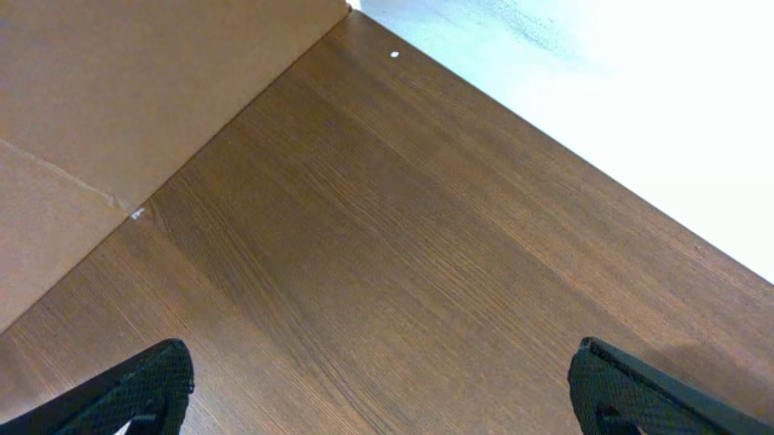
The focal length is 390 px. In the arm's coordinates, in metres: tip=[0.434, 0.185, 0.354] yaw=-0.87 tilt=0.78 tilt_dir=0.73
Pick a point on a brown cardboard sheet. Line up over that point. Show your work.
Brown cardboard sheet: pixel (130, 74)
Where the gripper would land: (394, 353)
Error right in the picture: about -0.267 m
Error up in the picture: about 0.262 m
Picture right, in the arm's axes = (cos(yaw), sin(yaw)) = (cos(-0.87), sin(-0.87)) = (0.645, -0.764)
Picture up, in the arm's axes = (-sin(yaw), cos(yaw)) = (0.764, 0.645)
Move = error right * picture right + error up * picture up = -0.267 * (0.645, -0.764) + 0.262 * (0.764, 0.645) = (0.028, 0.373) m
Target = tip + move = (0.434, 0.185) + (0.028, 0.373) = (0.462, 0.558) m
Length of the move = sqrt(0.028^2 + 0.373^2) = 0.374 m
Lined up before the move (within 0.02 m)? 0.374 >= 0.02, so no
